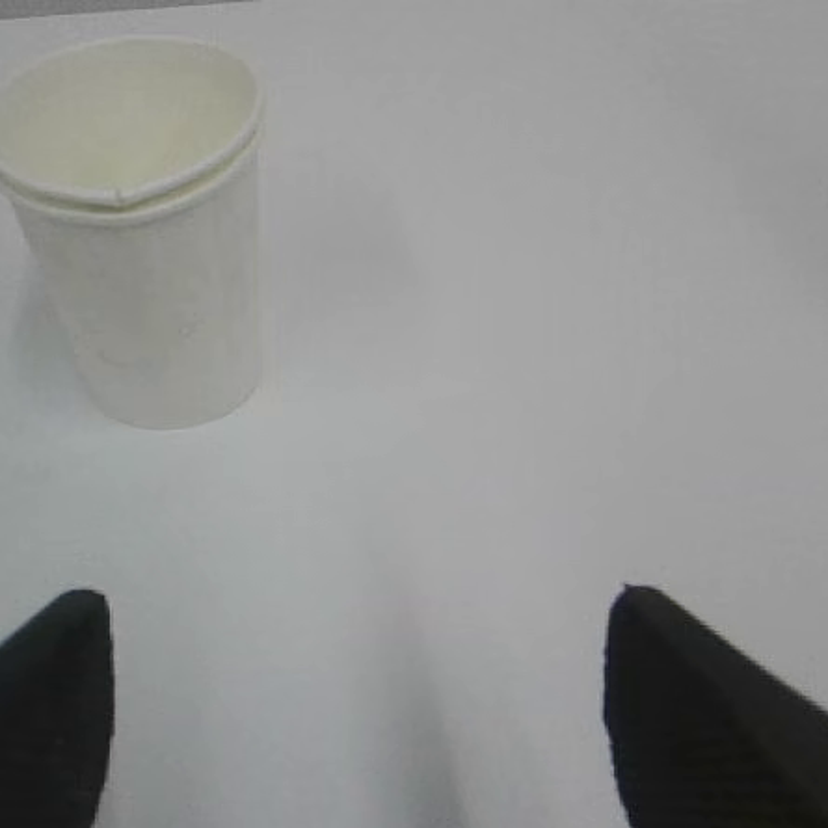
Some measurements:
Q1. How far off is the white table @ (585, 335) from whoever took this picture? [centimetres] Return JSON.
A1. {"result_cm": 29.1}

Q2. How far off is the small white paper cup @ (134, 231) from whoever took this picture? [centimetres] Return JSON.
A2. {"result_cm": 20.1}

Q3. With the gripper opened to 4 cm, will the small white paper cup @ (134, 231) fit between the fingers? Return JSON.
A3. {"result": false}

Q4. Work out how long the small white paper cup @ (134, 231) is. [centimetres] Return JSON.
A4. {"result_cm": 10.2}

